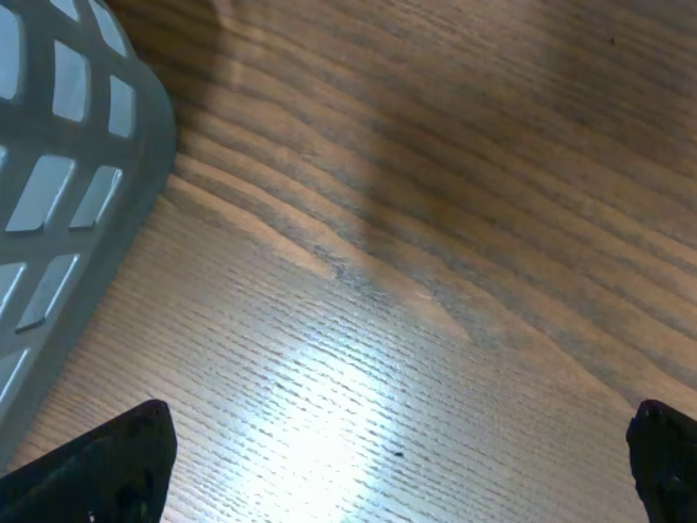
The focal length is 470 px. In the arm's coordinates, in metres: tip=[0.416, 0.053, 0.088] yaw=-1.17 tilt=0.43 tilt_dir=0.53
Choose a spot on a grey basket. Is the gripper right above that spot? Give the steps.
Grey basket: at (16, 218)
Spot straight below the gripper: (410, 337)
Gap right in the image ≈ -0.101 m
Gap up in the image ≈ 0.044 m
Image right, in the arm's axes = (cos(yaw), sin(yaw)) = (cos(-1.17), sin(-1.17)) = (0.390, -0.921)
Image up, in the arm's axes = (-sin(yaw), cos(yaw)) = (0.921, 0.390)
Move = gap right × image right + gap up × image up = -0.101 × (0.390, -0.921) + 0.044 × (0.921, 0.390) = (0.001, 0.110) m
Goal = tip + move = (0.416, 0.053) + (0.001, 0.110) = (0.417, 0.163) m
Distance to move = √(0.001² + 0.110²) = 0.110 m
Lined up (within 0.02 m)? 0.110 ≥ 0.02, so no
